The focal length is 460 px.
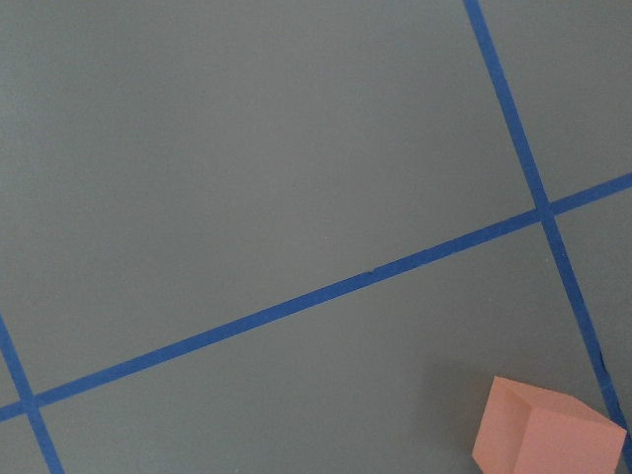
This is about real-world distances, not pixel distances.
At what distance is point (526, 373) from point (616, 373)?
2.65 inches

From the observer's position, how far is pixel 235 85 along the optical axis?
0.329 metres

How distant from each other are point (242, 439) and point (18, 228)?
8.87 inches

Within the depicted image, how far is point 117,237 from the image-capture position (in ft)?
1.092

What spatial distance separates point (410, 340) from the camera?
33.7cm

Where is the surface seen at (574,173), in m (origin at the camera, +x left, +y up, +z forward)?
(-0.187, 0.046, 0.333)

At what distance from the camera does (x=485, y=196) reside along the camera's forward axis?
0.333m

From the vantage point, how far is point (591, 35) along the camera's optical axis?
0.329 m

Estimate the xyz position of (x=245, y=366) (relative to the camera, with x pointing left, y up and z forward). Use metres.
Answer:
(0.052, -0.095, 0.337)

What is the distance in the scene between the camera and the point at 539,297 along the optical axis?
13.23 inches

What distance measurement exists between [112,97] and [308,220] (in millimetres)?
166

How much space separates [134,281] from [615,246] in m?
0.353

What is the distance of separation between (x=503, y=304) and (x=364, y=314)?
102 millimetres

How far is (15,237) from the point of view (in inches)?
13.08

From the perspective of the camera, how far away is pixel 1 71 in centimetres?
32.8

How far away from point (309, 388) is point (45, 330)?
198mm

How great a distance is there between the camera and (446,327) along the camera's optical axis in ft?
1.104

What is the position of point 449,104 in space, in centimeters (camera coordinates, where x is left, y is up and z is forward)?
(-9.6, 9.5, 33.1)
